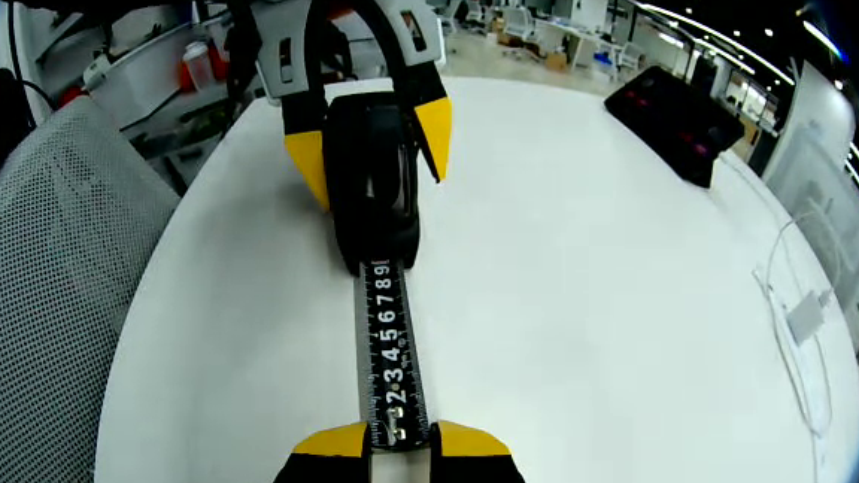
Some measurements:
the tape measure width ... 0.025 m
